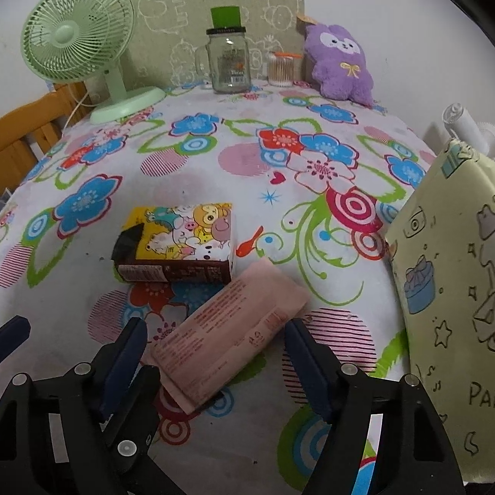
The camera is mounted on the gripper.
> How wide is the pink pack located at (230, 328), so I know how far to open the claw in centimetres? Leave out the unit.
3.9
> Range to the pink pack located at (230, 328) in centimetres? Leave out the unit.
11.7
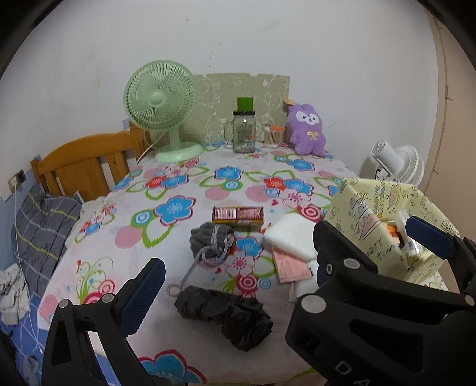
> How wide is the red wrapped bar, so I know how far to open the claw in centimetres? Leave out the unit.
2.6
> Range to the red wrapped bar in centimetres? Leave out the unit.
25.5
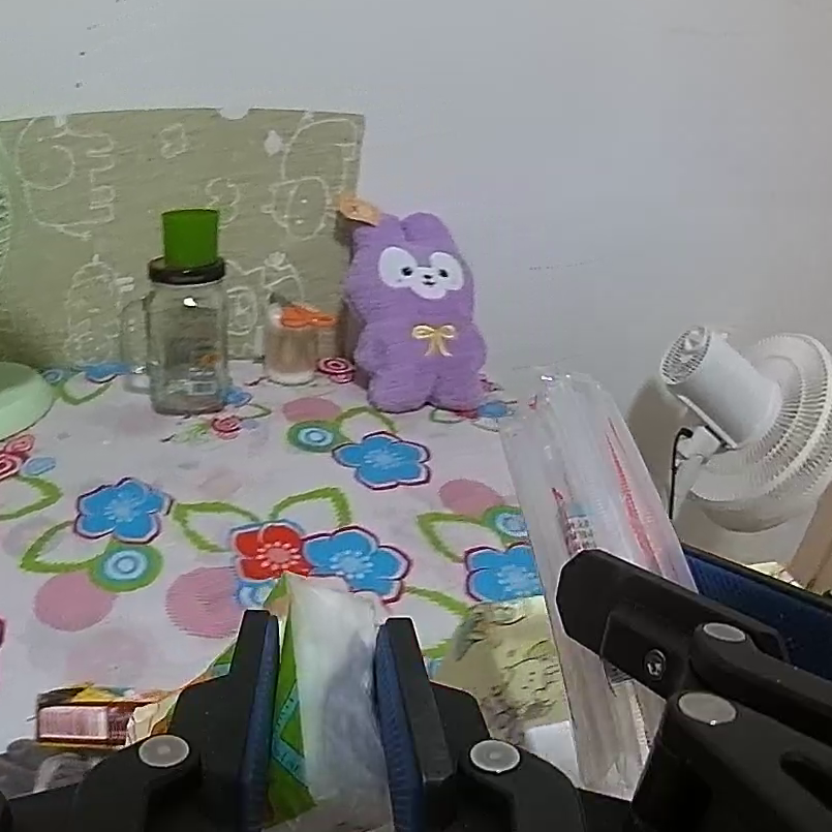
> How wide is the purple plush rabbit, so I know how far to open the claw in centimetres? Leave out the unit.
13.1
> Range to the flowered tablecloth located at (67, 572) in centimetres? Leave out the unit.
39.4
